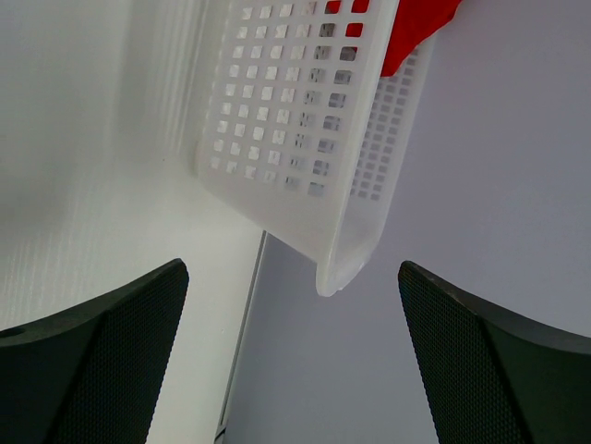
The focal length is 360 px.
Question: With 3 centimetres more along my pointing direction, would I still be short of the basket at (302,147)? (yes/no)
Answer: yes

